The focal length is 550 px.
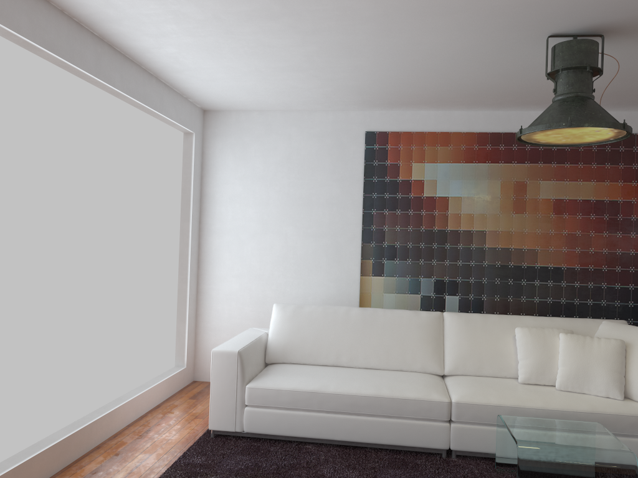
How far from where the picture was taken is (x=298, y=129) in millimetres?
4998

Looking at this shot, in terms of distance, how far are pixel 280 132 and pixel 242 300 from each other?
158 cm

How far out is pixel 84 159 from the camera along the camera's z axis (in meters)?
6.28

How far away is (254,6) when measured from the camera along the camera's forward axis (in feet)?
9.20

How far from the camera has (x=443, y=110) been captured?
4.80m

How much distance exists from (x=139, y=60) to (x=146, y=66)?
0.13 meters

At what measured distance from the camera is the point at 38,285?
238 inches

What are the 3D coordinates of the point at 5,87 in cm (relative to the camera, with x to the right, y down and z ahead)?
(-334, -162, 588)

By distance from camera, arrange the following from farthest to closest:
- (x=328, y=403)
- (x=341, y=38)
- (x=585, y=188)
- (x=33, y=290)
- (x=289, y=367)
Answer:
(x=33, y=290)
(x=585, y=188)
(x=289, y=367)
(x=328, y=403)
(x=341, y=38)

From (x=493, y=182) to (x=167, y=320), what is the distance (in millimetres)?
3880

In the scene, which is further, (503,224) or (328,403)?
(503,224)

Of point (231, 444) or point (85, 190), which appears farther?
point (85, 190)

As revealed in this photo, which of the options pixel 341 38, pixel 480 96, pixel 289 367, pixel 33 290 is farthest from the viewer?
pixel 33 290

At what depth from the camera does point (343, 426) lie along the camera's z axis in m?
3.47

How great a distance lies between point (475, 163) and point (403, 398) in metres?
2.28

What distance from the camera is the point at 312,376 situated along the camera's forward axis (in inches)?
147

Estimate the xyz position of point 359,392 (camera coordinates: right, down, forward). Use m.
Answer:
(0.26, 0.97, 3.48)

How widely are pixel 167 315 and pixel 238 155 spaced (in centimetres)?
232

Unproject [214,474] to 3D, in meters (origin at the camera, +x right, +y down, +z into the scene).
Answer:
(-0.58, 1.30, 3.04)

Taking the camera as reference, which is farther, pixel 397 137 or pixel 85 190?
pixel 85 190

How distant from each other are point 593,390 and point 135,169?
521cm

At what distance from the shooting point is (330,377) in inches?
146

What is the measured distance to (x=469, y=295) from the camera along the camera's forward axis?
4767 millimetres
